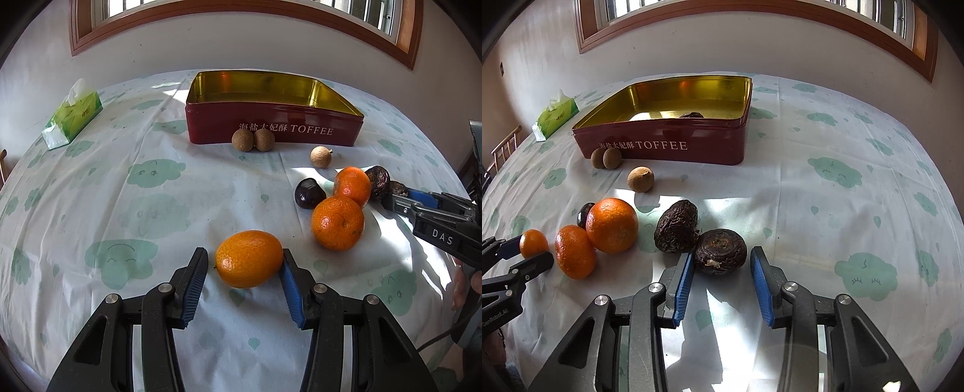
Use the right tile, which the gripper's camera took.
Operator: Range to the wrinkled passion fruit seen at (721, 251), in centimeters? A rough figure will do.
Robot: 11 cm
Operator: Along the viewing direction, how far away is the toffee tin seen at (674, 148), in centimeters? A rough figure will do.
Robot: 18 cm
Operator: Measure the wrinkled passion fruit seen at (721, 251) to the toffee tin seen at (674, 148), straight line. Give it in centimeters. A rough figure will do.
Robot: 12 cm
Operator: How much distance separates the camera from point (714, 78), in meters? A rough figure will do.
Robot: 0.26 m
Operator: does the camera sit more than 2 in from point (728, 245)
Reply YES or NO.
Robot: YES
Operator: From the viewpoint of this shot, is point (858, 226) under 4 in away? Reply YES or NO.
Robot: NO
